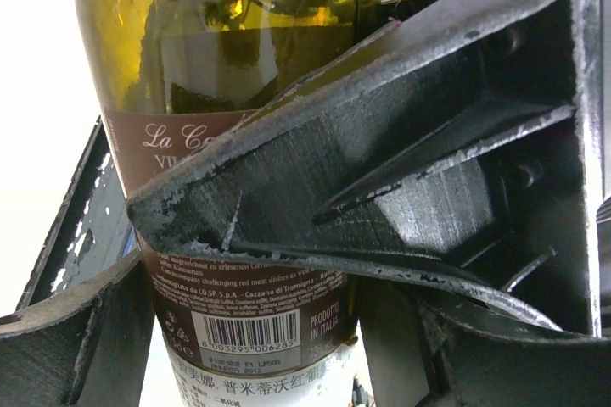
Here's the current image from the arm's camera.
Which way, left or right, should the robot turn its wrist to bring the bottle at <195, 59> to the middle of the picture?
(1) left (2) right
(1)
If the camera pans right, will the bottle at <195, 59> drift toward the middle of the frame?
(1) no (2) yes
(1)
